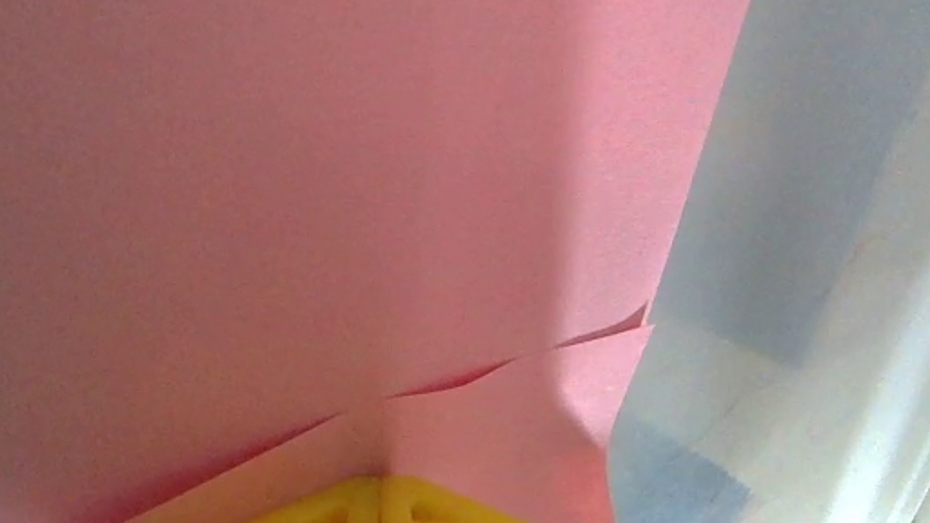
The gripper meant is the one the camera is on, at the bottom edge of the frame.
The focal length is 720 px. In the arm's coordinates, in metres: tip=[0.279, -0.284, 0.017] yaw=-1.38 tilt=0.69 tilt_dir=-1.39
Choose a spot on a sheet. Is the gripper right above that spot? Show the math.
Sheet: at (327, 142)
Where the gripper would land: (373, 508)
Offset right in the image ≈ -0.005 m
Offset up in the image ≈ 0.052 m
Image right, in the arm's axes = (cos(yaw), sin(yaw)) = (cos(-1.38), sin(-1.38)) = (0.190, -0.982)
Image up, in the arm's axes = (-sin(yaw), cos(yaw)) = (0.982, 0.190)
Move = offset right × image right + offset up × image up = -0.005 × (0.190, -0.982) + 0.052 × (0.982, 0.190) = (0.050, 0.015) m
Target = tip + move = (0.279, -0.284) + (0.050, 0.015) = (0.329, -0.269) m
Length of the move = √(0.050² + 0.015²) = 0.052 m
Lined up (within 0.02 m)? 0.052 ≥ 0.02, so no
